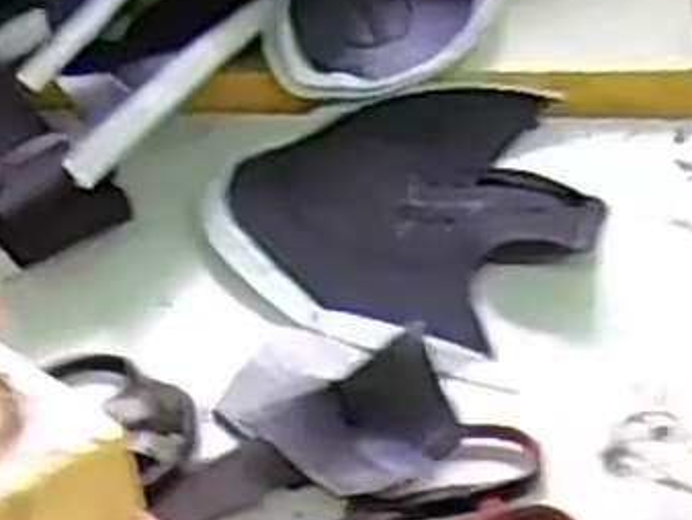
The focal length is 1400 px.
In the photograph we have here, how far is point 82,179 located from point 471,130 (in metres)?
0.241

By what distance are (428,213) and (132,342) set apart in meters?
0.179

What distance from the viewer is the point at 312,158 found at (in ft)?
2.662

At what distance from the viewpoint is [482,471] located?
633 millimetres

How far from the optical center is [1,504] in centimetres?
45.3

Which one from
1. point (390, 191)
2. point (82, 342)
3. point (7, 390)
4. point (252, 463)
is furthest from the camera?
point (390, 191)

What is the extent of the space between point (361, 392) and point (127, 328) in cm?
13.7

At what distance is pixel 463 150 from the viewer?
2.670 feet

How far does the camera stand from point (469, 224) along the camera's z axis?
760 mm

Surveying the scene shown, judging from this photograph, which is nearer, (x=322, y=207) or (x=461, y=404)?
(x=461, y=404)

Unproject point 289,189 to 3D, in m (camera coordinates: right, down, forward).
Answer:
(-0.032, -0.039, 0.788)

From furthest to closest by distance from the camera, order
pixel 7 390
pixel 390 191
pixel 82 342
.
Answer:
pixel 390 191, pixel 82 342, pixel 7 390

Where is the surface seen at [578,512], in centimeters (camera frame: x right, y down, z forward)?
(10.1, 11.1, 62.1)

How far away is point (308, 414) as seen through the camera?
648 mm

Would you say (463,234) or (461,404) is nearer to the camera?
(461,404)

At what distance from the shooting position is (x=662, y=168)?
2.680 ft

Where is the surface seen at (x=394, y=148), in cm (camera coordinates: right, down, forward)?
(2.7, -6.3, 81.4)

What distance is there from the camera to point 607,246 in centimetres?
76.5

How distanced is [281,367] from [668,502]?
18.8 centimetres

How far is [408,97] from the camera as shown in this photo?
836mm

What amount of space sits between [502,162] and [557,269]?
0.087 metres

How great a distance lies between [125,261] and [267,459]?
158 millimetres

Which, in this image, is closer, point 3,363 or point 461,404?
point 3,363
